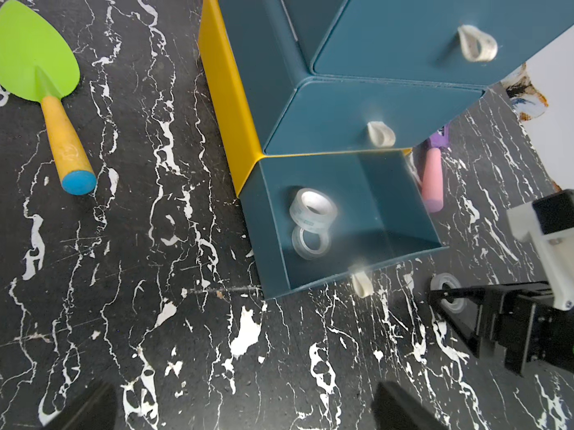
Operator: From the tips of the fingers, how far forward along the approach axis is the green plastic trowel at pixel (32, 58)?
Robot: 25 centimeters
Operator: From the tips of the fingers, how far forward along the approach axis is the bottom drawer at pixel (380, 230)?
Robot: 25 centimeters
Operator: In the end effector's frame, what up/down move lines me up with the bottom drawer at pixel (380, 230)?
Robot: down: 5 centimeters
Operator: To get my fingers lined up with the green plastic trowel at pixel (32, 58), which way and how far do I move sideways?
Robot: left: 21 centimeters
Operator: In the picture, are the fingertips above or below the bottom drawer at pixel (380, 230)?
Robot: below
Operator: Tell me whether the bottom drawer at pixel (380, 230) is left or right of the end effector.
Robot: right
